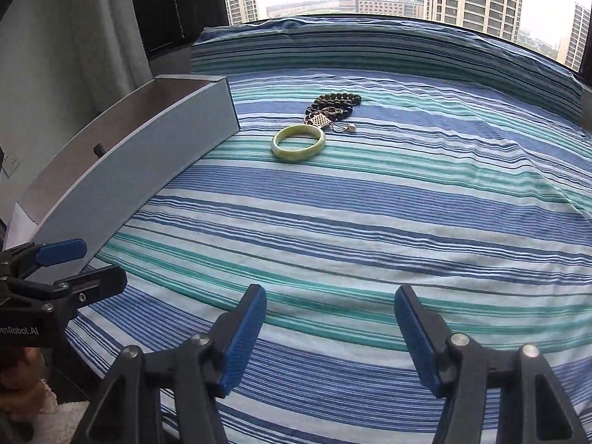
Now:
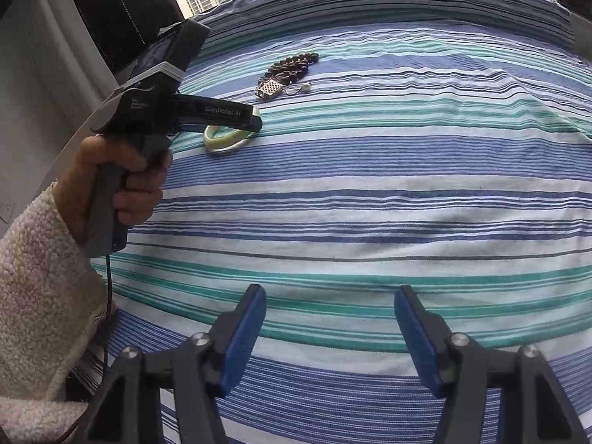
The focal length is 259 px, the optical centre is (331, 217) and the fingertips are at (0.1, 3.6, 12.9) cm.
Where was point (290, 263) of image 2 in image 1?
[341, 278]
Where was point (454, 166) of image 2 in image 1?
[469, 221]
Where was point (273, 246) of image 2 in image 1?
[326, 263]
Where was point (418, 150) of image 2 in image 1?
[444, 204]
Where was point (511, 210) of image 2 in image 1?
[507, 260]
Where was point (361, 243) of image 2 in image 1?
[398, 270]
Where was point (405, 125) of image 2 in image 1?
[434, 181]
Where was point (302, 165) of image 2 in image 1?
[352, 200]
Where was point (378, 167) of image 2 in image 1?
[413, 213]
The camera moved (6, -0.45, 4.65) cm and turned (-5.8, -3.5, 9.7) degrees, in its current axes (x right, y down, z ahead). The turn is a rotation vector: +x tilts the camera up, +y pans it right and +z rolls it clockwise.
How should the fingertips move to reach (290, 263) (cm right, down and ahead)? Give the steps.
Same point in image 1: (341, 278)
Lens distortion: small
Corrected for the turn = (341, 278) rotated by (5.8, 3.5, -9.7) degrees = (364, 247)
Disparity in x = 364 - 290 = 74 px
Pixels from centre = 364 - 331 = 33 px
Depth = (focal length * move right - pixels from centre * move ahead) / disparity = (259 * 6 - 33 * 4.65) / 74 = (1554 - 153.45) / 74 = 1400.55 / 74 = 18.9 cm
Right of the camera = (x - centre x) * depth / focal length = (290 - 331) * 18.9 / 259 = -3.0 cm
Down from the camera = (y - centre y) * depth / focal length = (263 - 217) * 18.9 / 259 = 3.4 cm
Offset = (right, down, depth) - fingertips = (-3.0, 3.4, 18.9) - (0.1, 3.6, 12.9) = (-3.1, -0.2, 6.0) cm
If I closed now, would that point be between the fingertips? no
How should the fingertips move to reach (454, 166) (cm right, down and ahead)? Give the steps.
Same point in image 1: (469, 221)
Lens distortion: too large to triangulate
Depth ≈ 19.9 cm
Right of the camera ≈ 10.5 cm
Down from the camera ≈ -4.3 cm
Offset = (right, down, depth) - fingertips = (10.5, -4.3, 19.9) - (0.1, 3.6, 12.9) = (10.4, -7.9, 7.0) cm
If I closed now, would that point be between the fingertips? no
